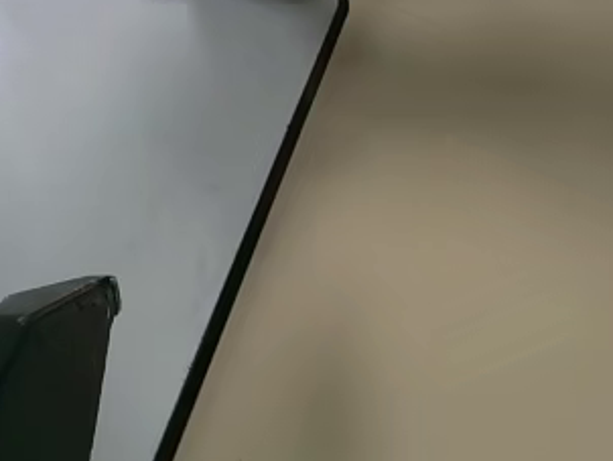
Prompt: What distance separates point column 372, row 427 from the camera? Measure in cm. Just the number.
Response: 20.8

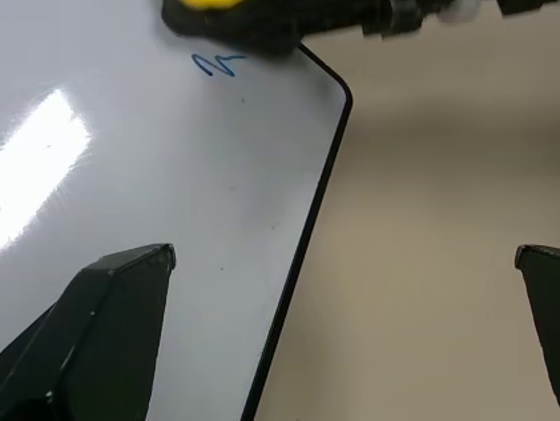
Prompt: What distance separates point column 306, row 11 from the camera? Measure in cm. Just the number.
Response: 21.9

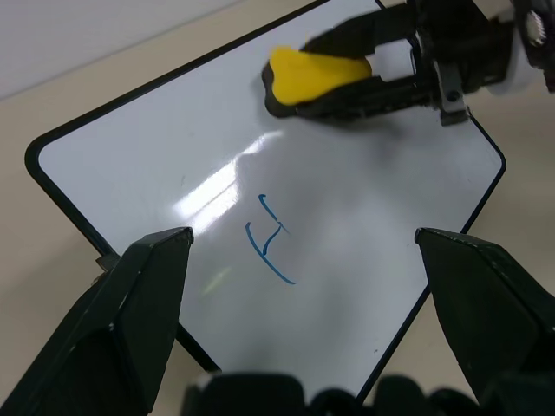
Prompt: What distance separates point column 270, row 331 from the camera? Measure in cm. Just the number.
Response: 16.0

